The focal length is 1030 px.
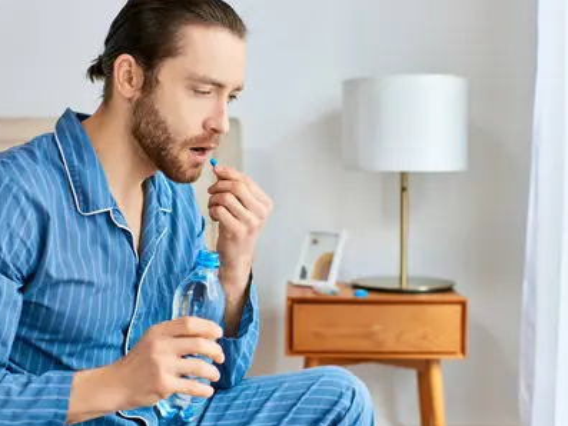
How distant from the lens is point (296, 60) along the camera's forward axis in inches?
125

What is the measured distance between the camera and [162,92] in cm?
151

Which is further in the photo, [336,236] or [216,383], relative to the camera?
[336,236]

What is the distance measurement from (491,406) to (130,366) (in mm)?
2198

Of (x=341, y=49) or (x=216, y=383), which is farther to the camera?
(x=341, y=49)

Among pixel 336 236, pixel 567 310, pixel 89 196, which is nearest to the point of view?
pixel 89 196

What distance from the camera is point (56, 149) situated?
4.87 ft

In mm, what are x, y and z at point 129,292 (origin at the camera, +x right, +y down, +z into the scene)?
(-227, 117, 1504)

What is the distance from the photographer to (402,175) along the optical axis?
2935 mm

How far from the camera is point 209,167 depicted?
9.87 ft

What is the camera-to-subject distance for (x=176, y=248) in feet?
5.39

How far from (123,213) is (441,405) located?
1515mm

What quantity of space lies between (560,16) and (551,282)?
1.85ft

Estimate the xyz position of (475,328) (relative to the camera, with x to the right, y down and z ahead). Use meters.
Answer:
(0.59, 0.36, 3.21)

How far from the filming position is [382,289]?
9.32 ft

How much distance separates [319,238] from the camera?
3055 mm

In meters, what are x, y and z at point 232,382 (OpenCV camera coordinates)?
(-0.08, 0.27, 1.63)

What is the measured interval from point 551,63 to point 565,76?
189 mm

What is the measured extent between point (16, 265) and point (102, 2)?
1.98 meters

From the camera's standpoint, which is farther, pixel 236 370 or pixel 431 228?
pixel 431 228

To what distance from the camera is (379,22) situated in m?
3.16

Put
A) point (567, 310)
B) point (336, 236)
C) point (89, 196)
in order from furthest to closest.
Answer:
point (336, 236)
point (567, 310)
point (89, 196)

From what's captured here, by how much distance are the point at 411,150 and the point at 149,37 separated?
1.38 m
